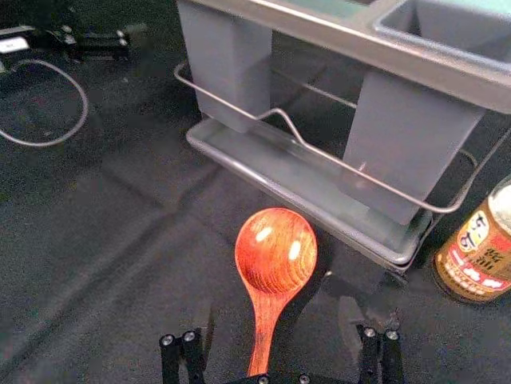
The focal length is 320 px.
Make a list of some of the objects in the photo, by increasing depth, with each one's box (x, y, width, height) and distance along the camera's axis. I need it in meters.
gray utensil holder rack: [174, 1, 337, 273], 0.172 m
brown glass bottle: [433, 175, 78, 128], 0.197 m
wooden spoon: [235, 208, 82, 168], 0.240 m

